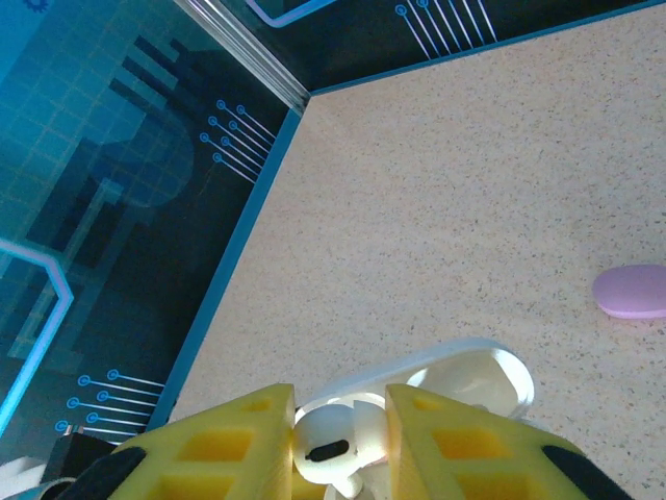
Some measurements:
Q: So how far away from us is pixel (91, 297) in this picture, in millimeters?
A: 653 millimetres.
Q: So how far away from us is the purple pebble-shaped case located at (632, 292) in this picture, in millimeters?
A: 320 millimetres.
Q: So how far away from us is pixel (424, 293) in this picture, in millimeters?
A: 470 millimetres.
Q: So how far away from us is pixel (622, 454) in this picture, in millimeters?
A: 302 millimetres.
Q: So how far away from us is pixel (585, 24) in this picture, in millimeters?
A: 493 millimetres.
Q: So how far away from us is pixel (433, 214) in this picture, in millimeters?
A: 510 millimetres.
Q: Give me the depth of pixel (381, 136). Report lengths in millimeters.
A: 638 millimetres.
